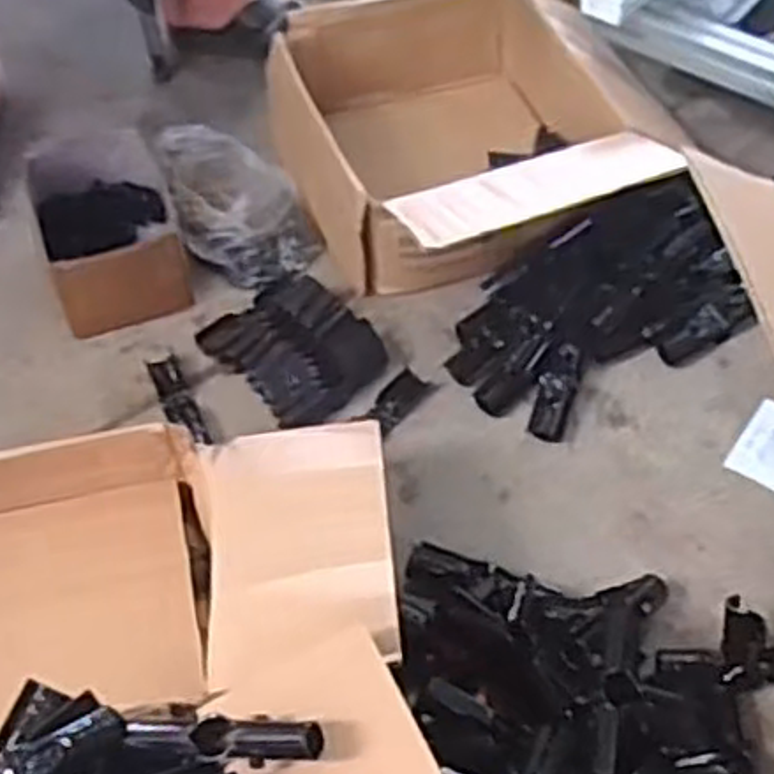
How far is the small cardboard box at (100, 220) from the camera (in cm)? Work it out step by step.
Endpoints: (73, 132), (135, 327)
Actual span: about 21.9 cm
Apparent span = sqrt((135 - 73)^2 + (327 - 132)^2) = 205 px
Focal length: about 1110 px
Distance = focal length * actual span / apparent span = 1110 * 21.9 / 205 = 118.6 cm
